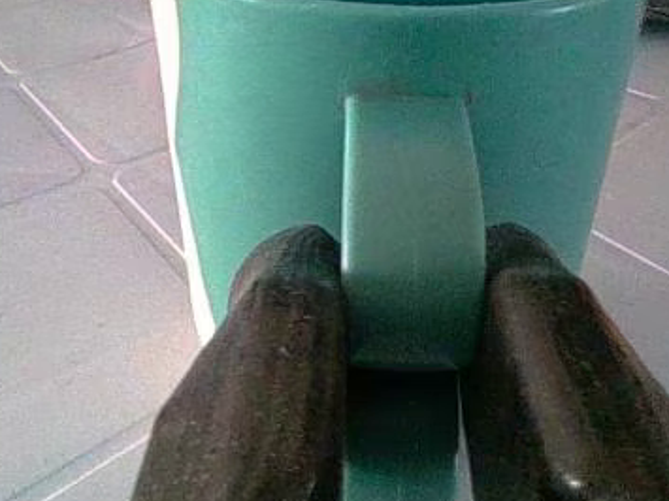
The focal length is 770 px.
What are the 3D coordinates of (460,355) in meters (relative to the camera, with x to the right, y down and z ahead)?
(0.013, 0.011, 0.079)

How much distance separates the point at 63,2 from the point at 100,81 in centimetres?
14.3

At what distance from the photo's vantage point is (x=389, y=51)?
0.10 meters

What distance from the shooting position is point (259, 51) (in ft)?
0.34

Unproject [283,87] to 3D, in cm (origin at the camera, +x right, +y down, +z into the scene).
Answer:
(-0.7, -2.3, 10.6)

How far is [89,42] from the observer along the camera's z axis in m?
0.38

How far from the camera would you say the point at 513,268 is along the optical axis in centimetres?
7.8

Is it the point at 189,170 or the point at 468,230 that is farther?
the point at 189,170

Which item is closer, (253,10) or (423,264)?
(423,264)

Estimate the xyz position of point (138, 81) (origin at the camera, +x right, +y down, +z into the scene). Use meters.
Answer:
(-0.084, -0.073, 0.329)

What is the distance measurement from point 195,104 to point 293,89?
0.02 m

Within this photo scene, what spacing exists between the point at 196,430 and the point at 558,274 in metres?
0.04

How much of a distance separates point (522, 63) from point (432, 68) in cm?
1.3

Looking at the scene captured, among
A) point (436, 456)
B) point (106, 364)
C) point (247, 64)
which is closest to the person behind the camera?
point (436, 456)

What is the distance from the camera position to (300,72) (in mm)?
103

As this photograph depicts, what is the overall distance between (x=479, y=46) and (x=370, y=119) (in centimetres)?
1.9

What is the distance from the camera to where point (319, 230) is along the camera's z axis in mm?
92

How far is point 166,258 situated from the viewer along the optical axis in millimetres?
212

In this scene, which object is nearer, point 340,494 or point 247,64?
point 340,494

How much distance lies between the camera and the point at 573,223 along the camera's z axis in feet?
0.45

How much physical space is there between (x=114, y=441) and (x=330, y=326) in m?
0.10

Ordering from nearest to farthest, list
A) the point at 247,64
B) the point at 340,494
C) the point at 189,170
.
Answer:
the point at 340,494
the point at 247,64
the point at 189,170

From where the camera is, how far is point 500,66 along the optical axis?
0.333 ft
